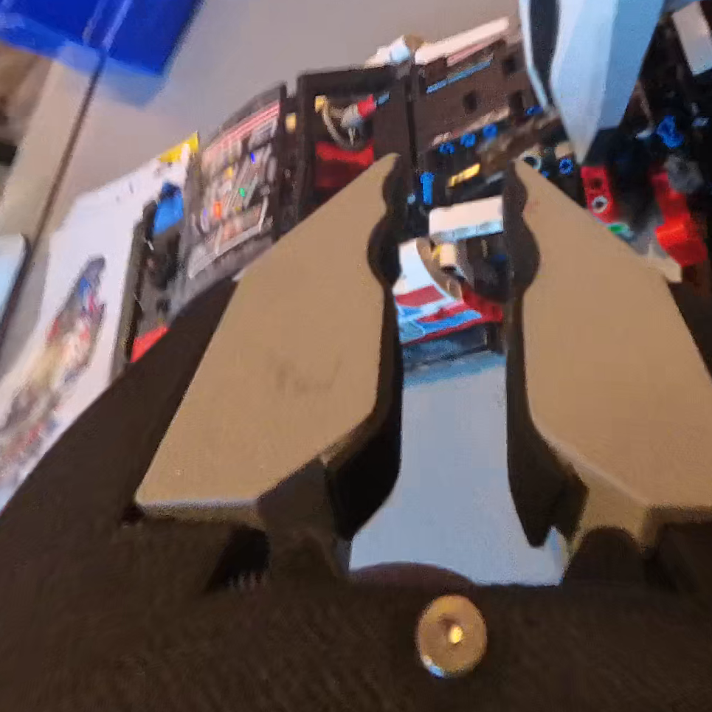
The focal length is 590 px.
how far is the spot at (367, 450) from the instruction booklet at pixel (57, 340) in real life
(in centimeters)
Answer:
46.7
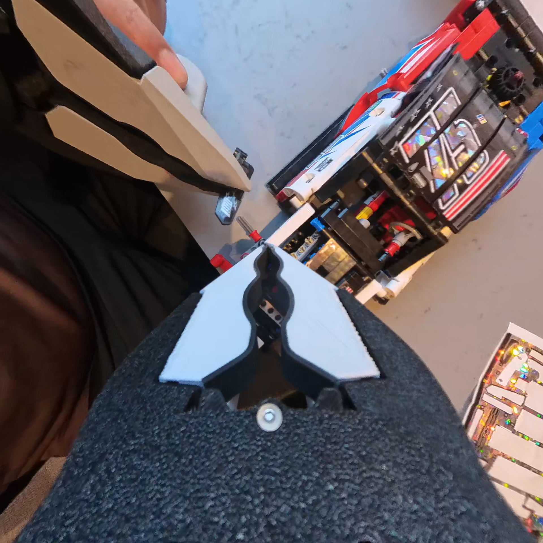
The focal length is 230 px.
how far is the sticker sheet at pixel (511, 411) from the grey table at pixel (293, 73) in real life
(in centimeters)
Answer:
37.1
